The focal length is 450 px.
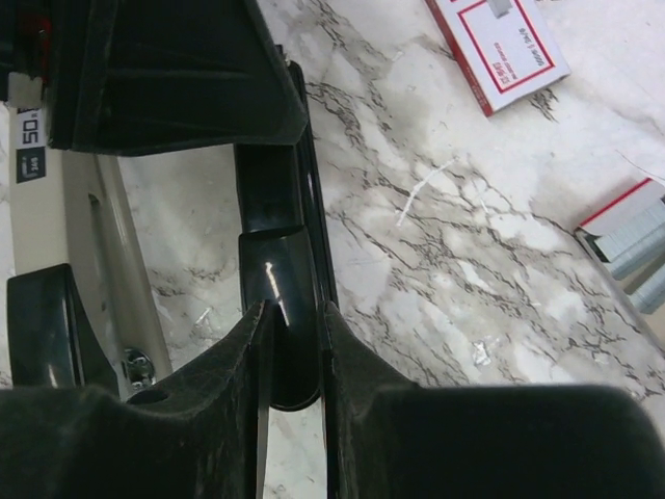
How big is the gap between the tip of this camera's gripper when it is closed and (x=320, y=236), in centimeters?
6.3

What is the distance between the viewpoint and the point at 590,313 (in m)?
0.21

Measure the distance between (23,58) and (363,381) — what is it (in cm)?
10.7

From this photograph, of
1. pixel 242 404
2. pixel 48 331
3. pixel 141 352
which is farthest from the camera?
pixel 141 352

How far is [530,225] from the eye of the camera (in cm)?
21.6

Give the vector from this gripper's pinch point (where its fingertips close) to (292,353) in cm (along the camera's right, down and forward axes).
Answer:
(-0.3, 1.8, 1.4)

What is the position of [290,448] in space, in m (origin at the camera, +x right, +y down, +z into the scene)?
(-0.021, 0.097, 0.217)

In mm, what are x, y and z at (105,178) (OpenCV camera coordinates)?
(-109, -34, 212)

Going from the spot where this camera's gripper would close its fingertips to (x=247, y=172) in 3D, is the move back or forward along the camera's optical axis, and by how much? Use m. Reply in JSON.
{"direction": "forward", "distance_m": 0.029}

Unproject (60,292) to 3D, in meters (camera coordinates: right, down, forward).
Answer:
(-0.100, 0.016, 0.161)

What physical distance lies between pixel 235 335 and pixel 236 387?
1.21 inches

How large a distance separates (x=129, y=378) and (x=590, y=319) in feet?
0.71

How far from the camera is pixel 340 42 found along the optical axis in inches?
8.59

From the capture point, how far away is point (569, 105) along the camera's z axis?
0.708 ft

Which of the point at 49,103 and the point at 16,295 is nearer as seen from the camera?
the point at 49,103

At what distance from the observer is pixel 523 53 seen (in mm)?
206

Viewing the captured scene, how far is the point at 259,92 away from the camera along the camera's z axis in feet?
0.46

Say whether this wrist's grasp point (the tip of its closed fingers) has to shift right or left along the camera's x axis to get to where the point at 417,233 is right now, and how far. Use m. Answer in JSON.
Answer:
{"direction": "right", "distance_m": 0.051}

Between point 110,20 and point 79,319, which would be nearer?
point 110,20

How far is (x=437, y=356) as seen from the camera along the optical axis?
8.50 inches

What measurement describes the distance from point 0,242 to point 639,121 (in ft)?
1.04

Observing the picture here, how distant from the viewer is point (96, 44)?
0.10m

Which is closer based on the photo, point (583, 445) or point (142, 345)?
point (583, 445)

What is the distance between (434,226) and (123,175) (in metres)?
0.15

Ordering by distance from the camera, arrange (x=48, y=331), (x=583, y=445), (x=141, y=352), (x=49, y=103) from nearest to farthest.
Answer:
1. (x=583, y=445)
2. (x=49, y=103)
3. (x=48, y=331)
4. (x=141, y=352)

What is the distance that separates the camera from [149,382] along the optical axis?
0.686 feet

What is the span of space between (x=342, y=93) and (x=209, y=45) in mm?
106
